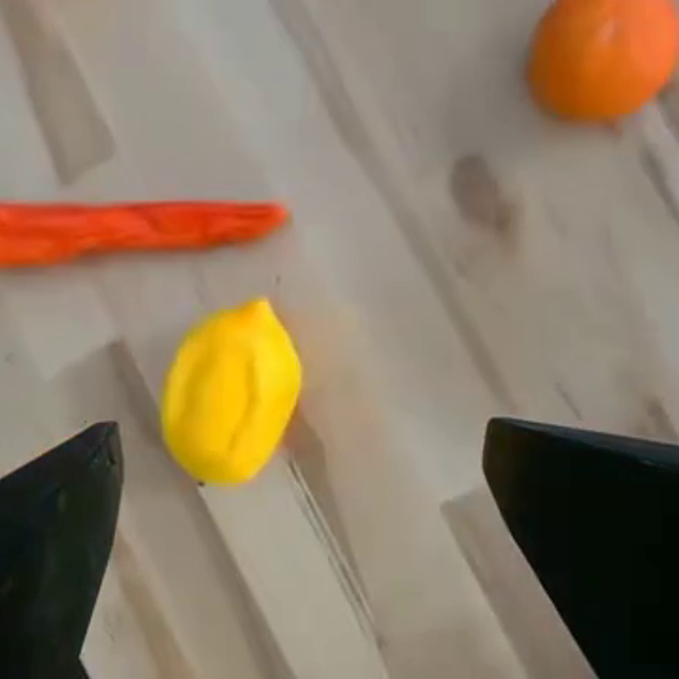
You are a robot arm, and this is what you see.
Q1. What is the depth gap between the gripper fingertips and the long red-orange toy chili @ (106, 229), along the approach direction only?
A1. It's 15.1 cm.

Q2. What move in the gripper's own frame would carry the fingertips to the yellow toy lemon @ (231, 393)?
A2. Go 1.8 cm left, 3.7 cm down and 9.9 cm forward.

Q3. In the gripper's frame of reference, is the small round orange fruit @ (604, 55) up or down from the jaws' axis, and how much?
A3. It's 7.2 cm up.

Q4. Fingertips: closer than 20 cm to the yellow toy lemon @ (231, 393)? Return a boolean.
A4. True

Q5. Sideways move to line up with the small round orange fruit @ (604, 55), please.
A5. It's 9.9 cm right.

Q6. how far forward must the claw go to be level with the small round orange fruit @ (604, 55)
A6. About 11.2 cm.

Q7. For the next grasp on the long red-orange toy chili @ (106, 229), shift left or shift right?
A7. Left for the long red-orange toy chili @ (106, 229).

